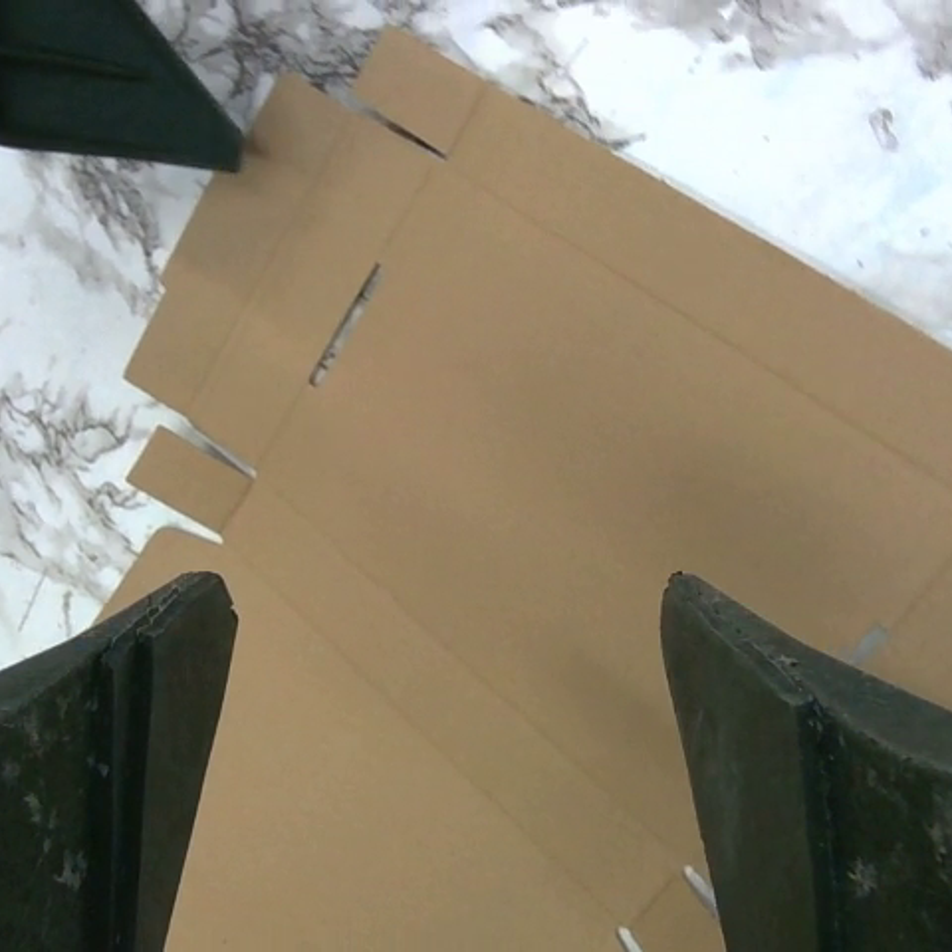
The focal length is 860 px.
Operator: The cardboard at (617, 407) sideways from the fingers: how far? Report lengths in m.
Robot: 0.051m to the right.
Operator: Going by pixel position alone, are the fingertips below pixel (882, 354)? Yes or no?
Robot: Yes.
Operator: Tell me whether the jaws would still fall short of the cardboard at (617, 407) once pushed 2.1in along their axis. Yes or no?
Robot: Yes.
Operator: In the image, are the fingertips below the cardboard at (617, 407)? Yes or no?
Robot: Yes.
